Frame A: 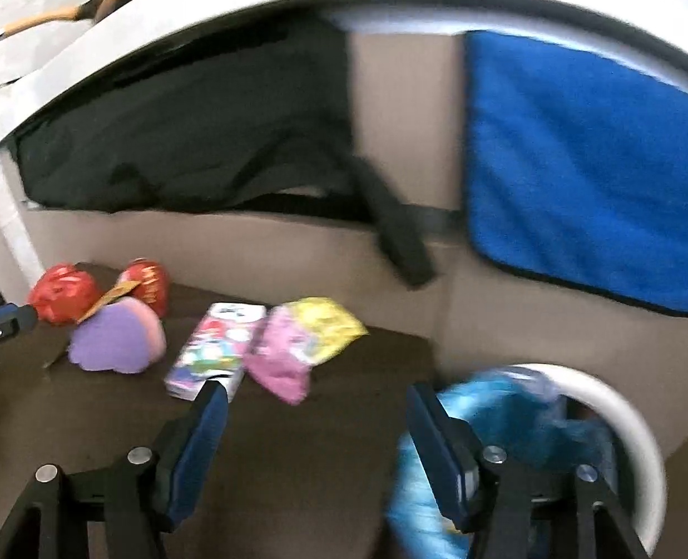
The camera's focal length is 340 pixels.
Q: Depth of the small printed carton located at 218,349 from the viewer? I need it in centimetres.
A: 27.8
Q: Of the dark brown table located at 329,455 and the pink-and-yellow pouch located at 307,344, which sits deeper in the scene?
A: pink-and-yellow pouch
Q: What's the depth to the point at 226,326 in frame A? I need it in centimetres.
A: 30.0
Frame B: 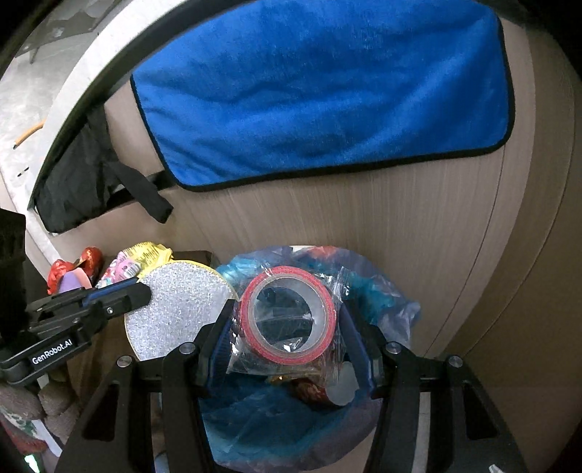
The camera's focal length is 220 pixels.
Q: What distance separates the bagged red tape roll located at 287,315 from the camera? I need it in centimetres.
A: 11.8
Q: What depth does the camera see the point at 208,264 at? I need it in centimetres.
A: 29.1
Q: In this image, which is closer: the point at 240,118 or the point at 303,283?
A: point at 303,283
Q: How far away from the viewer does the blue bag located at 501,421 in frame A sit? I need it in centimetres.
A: 27.2
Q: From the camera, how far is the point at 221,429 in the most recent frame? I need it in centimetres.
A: 12.0
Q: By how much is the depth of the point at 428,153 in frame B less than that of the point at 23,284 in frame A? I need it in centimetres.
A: 43.6
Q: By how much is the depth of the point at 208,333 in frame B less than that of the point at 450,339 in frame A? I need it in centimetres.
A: 21.8
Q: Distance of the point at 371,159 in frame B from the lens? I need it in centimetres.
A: 16.7
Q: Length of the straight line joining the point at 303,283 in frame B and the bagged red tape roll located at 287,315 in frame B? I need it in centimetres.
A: 1.9
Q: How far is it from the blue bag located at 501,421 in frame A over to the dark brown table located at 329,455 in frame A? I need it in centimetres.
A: 16.4
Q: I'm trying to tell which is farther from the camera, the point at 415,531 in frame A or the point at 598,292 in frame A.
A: point at 598,292 in frame A
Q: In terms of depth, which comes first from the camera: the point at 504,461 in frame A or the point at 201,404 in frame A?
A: point at 504,461 in frame A
